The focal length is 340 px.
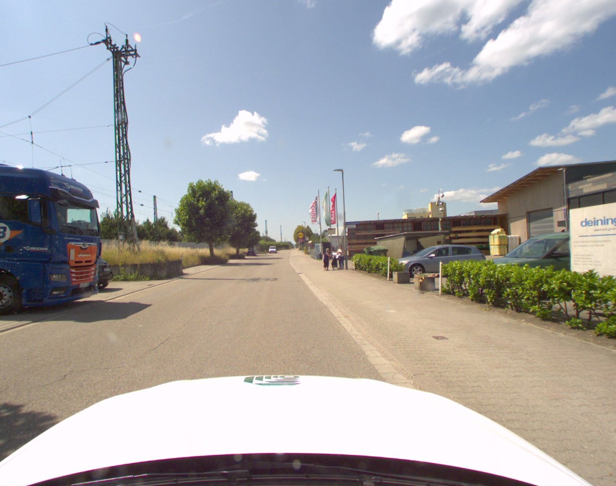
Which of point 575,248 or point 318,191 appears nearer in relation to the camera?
point 575,248

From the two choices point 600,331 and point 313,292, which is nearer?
point 600,331

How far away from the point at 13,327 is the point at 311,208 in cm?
3532

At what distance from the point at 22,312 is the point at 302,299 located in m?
7.55

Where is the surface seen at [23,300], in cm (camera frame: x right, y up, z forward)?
(-701, -141, 755)

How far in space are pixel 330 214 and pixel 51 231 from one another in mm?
33677

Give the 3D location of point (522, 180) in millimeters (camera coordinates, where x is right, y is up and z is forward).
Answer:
(25031, 7366, 44083)

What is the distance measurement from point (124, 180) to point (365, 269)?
15219 mm

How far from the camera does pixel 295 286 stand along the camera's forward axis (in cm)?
1376

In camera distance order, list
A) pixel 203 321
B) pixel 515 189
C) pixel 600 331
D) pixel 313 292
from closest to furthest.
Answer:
pixel 600 331 → pixel 203 321 → pixel 313 292 → pixel 515 189

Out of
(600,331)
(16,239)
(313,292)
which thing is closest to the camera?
(600,331)

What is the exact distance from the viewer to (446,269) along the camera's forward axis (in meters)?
10.4

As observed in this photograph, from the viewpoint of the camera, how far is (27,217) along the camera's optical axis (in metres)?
7.29

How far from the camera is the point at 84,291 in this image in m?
8.88

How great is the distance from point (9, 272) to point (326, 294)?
866 cm

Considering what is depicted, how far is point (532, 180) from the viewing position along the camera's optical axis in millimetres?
43494

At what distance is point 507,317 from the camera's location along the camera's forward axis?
7180 mm

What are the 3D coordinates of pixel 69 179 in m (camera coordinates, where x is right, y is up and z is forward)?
(-6.74, 1.77, 8.84)

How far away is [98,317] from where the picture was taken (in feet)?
24.8

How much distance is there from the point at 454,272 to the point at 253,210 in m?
47.2

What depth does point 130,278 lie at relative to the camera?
16680 millimetres

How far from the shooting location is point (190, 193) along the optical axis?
35027mm

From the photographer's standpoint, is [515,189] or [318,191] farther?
[515,189]
